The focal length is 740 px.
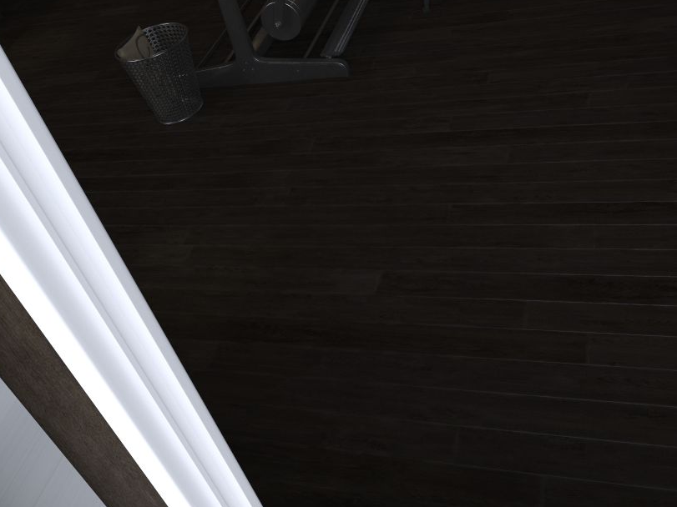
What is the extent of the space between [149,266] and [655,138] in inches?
72.6

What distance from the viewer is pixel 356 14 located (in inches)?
146

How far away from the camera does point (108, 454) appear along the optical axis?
898 millimetres

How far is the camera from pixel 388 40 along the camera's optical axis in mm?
3565

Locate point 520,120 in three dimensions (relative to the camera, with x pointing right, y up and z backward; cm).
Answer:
(69, 51, -282)

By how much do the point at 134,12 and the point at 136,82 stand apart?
5.24ft

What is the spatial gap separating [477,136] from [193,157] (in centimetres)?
122

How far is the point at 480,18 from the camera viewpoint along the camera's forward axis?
11.5 ft

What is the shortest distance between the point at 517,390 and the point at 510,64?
5.50 feet

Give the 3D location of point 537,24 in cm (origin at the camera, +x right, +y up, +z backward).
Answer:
(90, 104, -334)

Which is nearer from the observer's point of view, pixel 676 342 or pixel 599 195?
pixel 676 342

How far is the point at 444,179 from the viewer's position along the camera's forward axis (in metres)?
2.67

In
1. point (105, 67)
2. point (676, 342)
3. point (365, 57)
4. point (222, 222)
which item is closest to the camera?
point (676, 342)

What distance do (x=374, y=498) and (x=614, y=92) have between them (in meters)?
1.83

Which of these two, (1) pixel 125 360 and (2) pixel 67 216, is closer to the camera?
(2) pixel 67 216

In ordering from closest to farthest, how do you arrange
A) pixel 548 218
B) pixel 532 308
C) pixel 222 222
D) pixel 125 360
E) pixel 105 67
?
pixel 125 360 < pixel 532 308 < pixel 548 218 < pixel 222 222 < pixel 105 67

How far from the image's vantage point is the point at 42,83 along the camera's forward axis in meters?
4.18

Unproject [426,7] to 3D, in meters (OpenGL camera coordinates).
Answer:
(0.44, 1.24, -3.69)

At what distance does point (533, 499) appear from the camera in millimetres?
1739

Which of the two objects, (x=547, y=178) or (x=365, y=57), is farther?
(x=365, y=57)

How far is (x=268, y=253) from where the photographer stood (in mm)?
2593

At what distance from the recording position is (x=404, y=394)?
79.9 inches

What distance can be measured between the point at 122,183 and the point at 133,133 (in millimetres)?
420
